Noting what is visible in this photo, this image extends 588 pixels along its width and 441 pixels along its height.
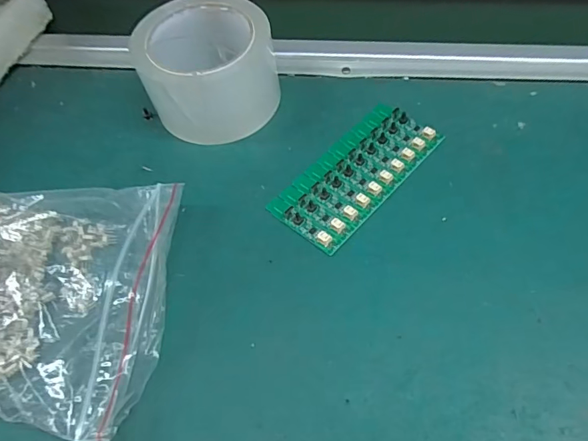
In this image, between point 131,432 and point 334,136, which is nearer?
point 131,432

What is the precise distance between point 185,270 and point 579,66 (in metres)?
0.365

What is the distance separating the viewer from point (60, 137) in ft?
1.307

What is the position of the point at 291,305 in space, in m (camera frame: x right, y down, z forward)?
(-0.001, 0.054, 0.291)

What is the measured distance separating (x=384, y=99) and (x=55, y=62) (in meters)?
0.316

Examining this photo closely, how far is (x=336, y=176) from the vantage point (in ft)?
1.117

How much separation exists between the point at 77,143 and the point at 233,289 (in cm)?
19.8

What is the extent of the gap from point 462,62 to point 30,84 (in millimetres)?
394

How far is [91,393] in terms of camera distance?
24.8cm

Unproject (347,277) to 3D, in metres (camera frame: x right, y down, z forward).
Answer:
(0.035, 0.037, 0.297)

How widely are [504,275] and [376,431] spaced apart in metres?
0.128

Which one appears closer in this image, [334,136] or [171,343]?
[171,343]

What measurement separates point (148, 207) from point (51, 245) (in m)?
0.076

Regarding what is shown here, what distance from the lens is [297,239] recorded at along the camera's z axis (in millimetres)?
317

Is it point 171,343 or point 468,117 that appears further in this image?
point 468,117

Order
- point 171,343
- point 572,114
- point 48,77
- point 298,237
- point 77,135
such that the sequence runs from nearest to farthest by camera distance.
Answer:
point 171,343, point 298,237, point 572,114, point 77,135, point 48,77

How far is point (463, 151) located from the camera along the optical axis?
1.142ft

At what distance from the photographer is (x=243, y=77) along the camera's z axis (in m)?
0.355

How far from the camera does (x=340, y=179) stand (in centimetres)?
34.0

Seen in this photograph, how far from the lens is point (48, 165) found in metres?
0.371

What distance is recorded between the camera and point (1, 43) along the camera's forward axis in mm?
449

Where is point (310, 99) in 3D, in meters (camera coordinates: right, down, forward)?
(0.015, -0.102, 0.394)

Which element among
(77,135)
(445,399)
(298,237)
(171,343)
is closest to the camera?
(445,399)
